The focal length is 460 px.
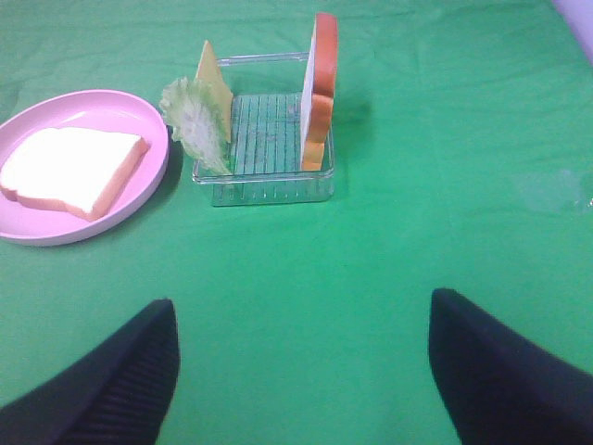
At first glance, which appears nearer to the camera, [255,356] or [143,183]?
[255,356]

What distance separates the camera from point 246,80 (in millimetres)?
585

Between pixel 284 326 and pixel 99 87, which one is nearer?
pixel 284 326

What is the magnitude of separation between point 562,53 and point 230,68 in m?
0.419

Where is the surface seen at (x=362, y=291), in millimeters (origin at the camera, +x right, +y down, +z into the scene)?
(57, 73, 394)

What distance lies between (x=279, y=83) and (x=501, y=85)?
0.265 metres

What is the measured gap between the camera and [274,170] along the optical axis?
0.488 meters

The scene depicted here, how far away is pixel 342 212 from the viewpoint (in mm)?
448

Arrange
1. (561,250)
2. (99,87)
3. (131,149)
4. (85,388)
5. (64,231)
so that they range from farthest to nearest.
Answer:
1. (99,87)
2. (131,149)
3. (64,231)
4. (561,250)
5. (85,388)

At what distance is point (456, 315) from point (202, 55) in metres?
0.455

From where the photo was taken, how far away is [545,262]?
40.1 cm

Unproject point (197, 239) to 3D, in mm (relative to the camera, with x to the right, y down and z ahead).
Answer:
(-93, 32, 439)

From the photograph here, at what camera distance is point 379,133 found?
0.513 m

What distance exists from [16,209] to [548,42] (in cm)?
65.4

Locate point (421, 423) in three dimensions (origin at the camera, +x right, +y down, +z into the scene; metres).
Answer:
(0.088, 0.154, 0.329)

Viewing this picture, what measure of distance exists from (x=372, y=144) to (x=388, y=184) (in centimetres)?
6.0

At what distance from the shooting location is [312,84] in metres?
0.401

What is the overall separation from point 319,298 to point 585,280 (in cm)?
22.2

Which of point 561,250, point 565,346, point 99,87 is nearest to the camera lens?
point 565,346

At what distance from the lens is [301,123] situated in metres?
0.506

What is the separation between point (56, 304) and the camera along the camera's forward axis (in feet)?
1.336

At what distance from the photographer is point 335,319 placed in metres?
0.380

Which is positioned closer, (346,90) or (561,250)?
(561,250)
